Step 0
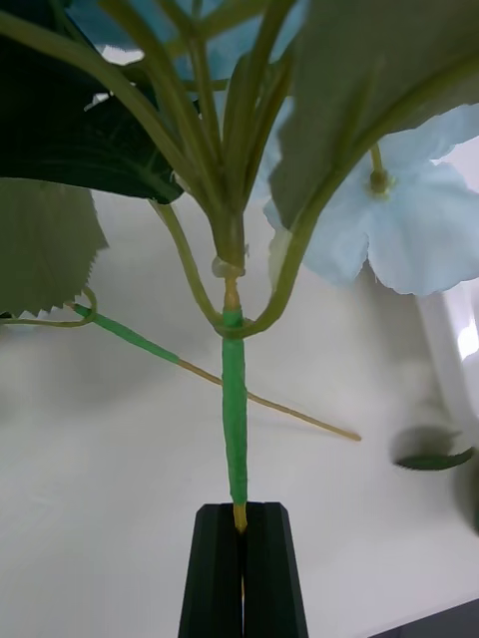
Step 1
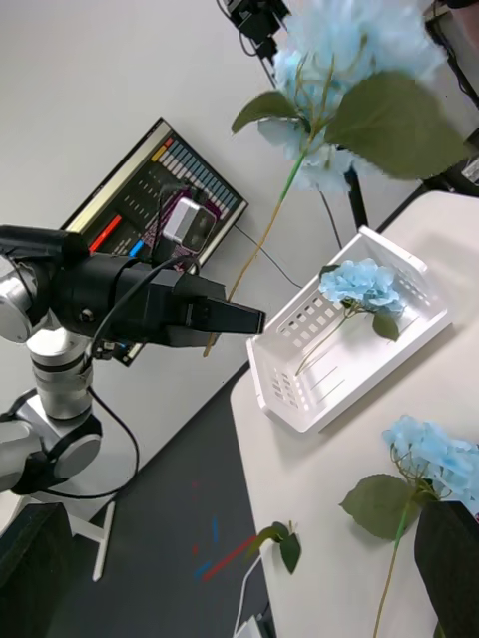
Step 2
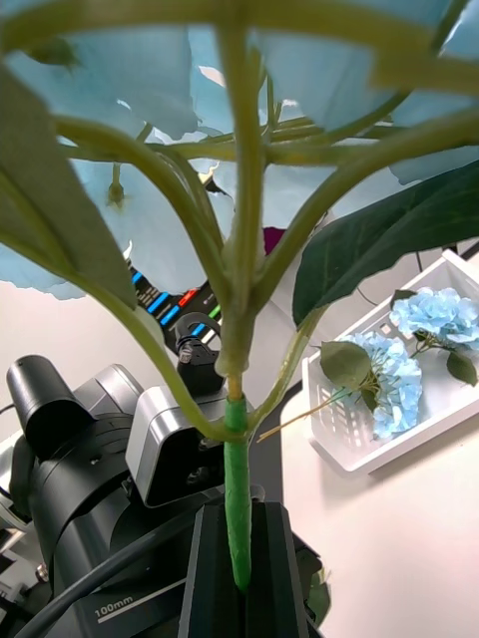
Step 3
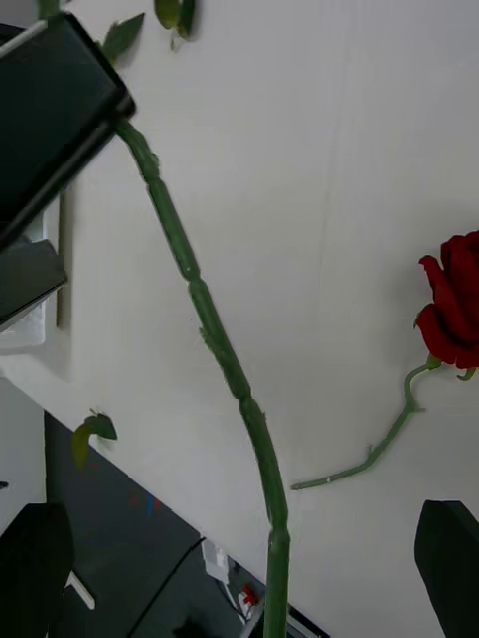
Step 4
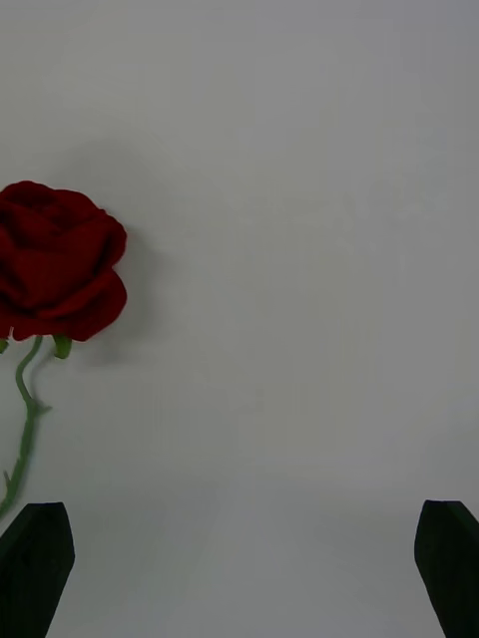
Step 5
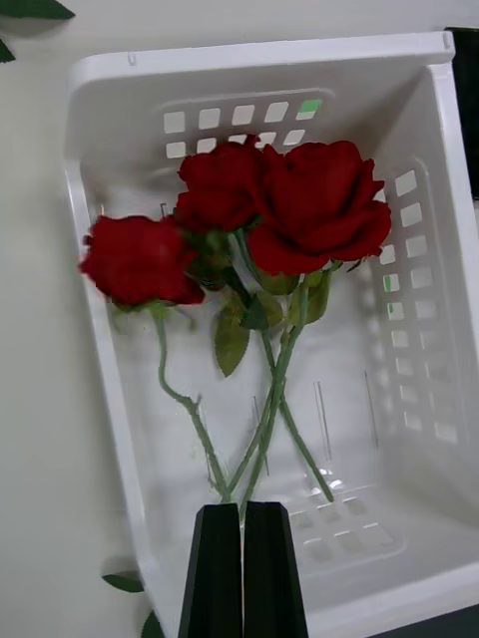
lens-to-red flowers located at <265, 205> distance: 25 cm
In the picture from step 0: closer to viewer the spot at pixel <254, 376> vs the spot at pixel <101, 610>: the spot at pixel <254, 376>
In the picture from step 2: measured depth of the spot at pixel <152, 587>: 14 cm
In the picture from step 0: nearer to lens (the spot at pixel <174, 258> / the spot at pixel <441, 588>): the spot at pixel <174, 258>
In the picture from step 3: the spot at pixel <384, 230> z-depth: 32 cm
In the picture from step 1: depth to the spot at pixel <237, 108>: 206 cm
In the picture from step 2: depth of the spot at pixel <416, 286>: 77 cm
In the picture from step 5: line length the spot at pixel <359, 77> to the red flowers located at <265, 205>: 11 cm
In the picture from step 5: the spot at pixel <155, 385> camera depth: 33 cm
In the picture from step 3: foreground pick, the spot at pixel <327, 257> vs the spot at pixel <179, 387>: the spot at pixel <327, 257>
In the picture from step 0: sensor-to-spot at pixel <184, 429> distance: 23 cm
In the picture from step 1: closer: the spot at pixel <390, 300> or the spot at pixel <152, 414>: the spot at pixel <390, 300>
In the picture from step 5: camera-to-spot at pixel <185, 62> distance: 23 cm
